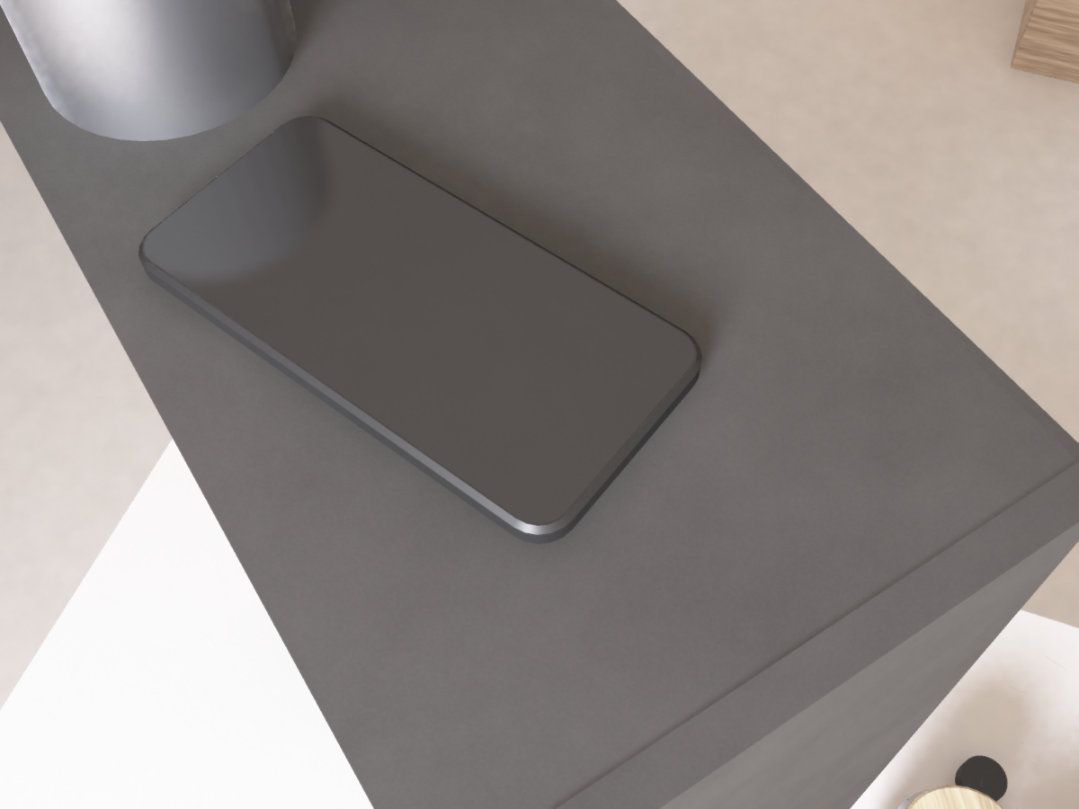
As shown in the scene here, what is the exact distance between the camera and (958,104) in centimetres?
256.4

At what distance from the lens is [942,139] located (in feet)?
8.23

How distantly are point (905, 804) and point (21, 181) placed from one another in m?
2.33

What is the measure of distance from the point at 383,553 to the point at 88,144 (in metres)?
0.17

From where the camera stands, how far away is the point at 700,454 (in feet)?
0.94

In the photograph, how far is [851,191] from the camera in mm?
2431

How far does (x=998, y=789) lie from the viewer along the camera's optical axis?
85.4cm

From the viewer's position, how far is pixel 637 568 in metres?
0.27

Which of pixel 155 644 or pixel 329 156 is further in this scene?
pixel 155 644

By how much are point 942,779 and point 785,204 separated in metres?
0.68

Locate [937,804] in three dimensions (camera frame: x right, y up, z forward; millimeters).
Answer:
(250, -252, 727)

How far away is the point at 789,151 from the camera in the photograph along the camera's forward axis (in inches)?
98.30

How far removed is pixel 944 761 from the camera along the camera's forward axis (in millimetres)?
881

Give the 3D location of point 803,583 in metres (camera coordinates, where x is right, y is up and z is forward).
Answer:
(0.061, -0.041, 0.268)

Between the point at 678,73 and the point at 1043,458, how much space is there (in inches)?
6.34

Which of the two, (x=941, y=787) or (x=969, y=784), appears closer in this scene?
(x=941, y=787)

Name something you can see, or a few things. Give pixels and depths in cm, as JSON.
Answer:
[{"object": "phone", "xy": [427, 324], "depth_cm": 30.0}]

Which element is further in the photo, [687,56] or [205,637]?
[687,56]
